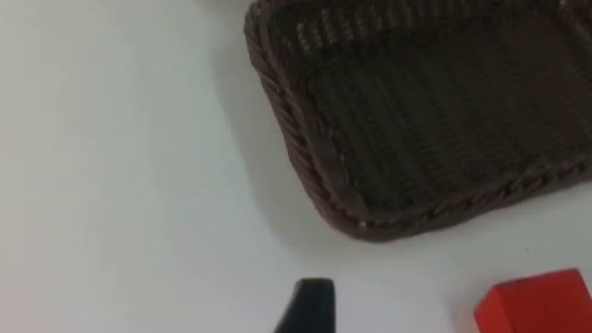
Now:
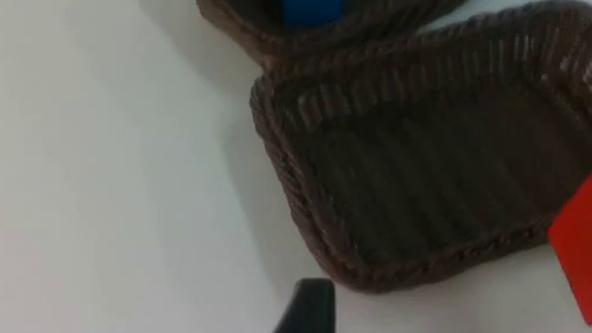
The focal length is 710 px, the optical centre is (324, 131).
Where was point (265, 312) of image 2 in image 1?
[259, 254]
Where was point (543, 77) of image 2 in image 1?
[562, 2]
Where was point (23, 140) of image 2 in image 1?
[0, 62]
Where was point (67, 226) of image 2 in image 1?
[49, 158]
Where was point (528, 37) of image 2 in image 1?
out of view
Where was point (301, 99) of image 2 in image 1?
[300, 25]
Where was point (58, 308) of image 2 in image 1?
[41, 245]
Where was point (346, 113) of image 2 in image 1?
[348, 40]
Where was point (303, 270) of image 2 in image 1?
[300, 210]
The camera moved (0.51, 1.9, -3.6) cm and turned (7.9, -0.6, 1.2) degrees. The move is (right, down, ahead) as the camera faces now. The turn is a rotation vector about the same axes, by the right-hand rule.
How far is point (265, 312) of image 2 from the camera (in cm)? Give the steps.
Same point in image 1: (259, 254)
Lens distortion: small
Corrected for the turn = (259, 254) rotated by (-7.9, 0.6, -1.2) degrees = (268, 359)
Parallax in y = 359 - 312 = 47 px
Pixels from centre = 359 - 131 = 228 px
Depth = (focal length · move down - pixels from centre · move ahead) / parallax = (710 · 1.9 - 228 · (-3.6)) / 47 = (1349 - (-820.8)) / 47 = 2169.8 / 47 = 46.2 cm
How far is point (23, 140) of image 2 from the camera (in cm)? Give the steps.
Same point in image 1: (0, 62)
Lens distortion: small
Corrected for the turn = (0, 62) rotated by (-7.9, 0.6, -1.2) degrees = (10, 167)
Parallax in y = 167 - 140 = 27 px
Pixels from centre = 167 - 131 = 36 px
Depth = (focal length · move down - pixels from centre · move ahead) / parallax = (710 · 1.9 - 36 · (-3.6)) / 27 = (1349 - (-129.6)) / 27 = 1478.6 / 27 = 54.8 cm
